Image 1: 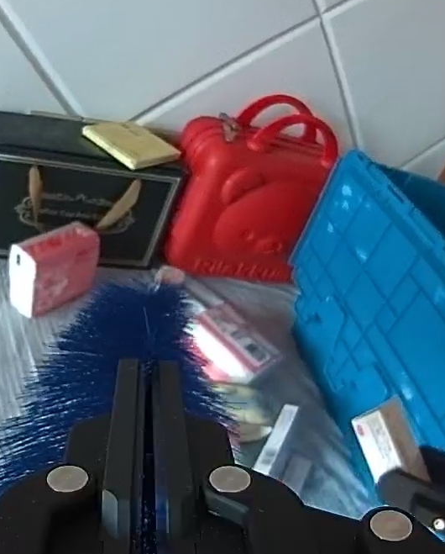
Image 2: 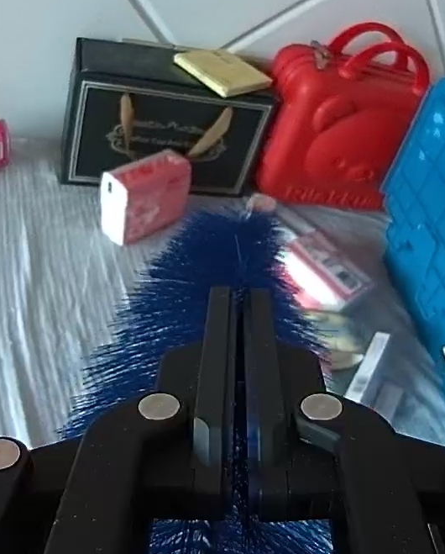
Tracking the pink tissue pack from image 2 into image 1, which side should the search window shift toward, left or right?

left

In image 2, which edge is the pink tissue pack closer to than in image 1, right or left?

right

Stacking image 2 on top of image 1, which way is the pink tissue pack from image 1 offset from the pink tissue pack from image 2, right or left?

left

